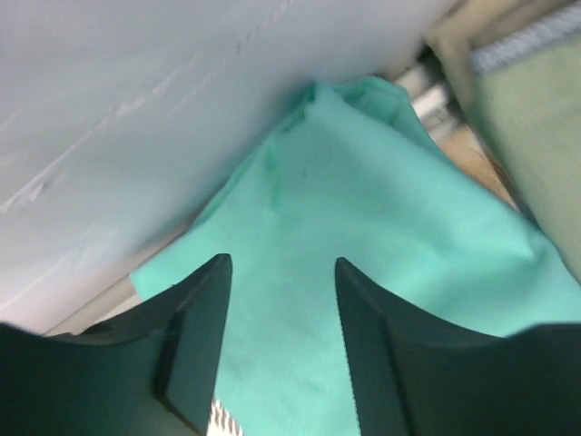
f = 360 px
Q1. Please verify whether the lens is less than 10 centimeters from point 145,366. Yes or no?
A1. Yes

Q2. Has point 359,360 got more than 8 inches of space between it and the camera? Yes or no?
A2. No

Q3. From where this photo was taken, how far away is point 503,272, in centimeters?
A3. 17.1 centimeters

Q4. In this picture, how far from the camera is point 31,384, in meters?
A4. 0.039 meters

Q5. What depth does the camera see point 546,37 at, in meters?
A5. 0.127 meters

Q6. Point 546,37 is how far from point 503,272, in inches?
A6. 4.0 inches

